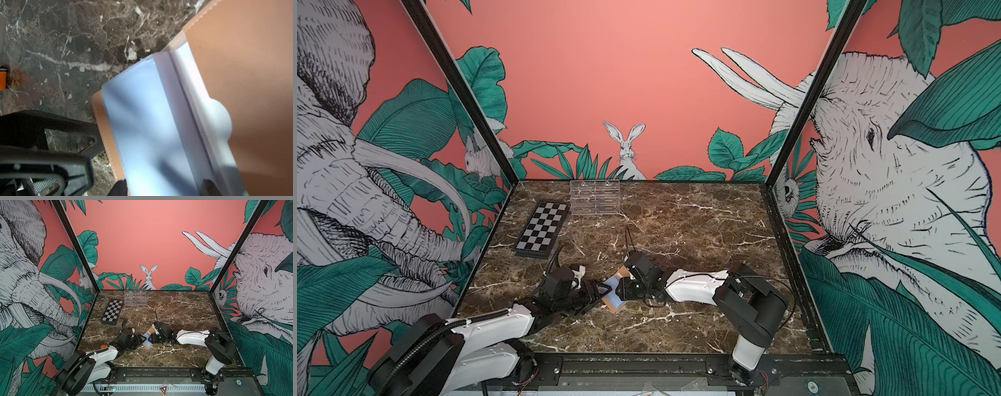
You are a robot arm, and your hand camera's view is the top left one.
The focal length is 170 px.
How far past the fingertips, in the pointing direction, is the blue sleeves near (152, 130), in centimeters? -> 2.6
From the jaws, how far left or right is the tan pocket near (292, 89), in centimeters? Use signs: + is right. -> 5.5
